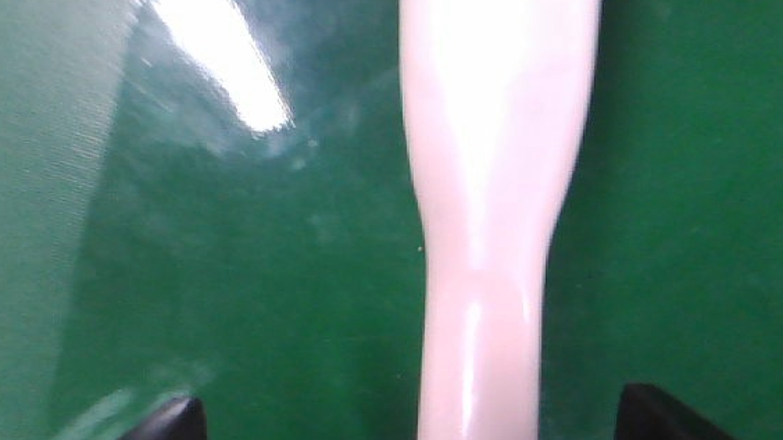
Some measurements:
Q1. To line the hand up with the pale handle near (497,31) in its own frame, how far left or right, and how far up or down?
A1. 0.019 meters to the right, then 0.066 meters up

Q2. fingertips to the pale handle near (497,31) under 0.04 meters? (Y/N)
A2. N

